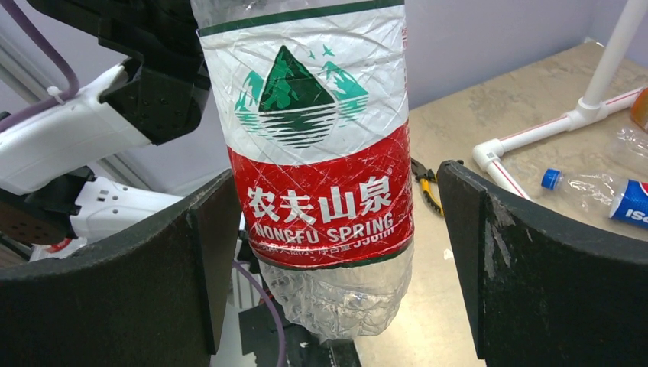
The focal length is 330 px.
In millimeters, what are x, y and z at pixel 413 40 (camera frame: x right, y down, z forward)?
(151, -264, 595)

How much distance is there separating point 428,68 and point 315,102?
1.967 feet

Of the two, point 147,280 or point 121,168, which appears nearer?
point 147,280

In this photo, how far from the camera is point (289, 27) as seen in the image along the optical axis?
91mm

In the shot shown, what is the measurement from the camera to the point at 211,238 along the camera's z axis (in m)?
0.123

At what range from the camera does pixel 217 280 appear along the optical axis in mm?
127

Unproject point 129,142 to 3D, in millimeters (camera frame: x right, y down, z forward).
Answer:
(-159, -36, 260)

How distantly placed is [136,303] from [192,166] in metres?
0.570

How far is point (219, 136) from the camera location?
23.15 inches

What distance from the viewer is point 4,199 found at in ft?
0.947

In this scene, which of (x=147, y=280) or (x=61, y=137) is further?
(x=61, y=137)

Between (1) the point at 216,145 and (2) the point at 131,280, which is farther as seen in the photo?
(1) the point at 216,145

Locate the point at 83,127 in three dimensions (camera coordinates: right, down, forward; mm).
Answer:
(-191, -47, 254)

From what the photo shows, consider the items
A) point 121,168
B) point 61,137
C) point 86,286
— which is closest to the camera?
point 86,286

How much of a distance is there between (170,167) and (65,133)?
34.6cm

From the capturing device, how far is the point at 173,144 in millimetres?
577

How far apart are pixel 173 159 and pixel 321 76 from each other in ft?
1.864

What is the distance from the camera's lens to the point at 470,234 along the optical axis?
10.3 centimetres

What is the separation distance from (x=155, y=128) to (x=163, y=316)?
190 mm

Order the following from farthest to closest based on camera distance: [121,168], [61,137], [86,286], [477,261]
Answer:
[121,168], [61,137], [477,261], [86,286]

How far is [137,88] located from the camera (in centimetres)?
22.6

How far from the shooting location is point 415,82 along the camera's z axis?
0.643 meters

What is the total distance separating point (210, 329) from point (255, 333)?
378 mm
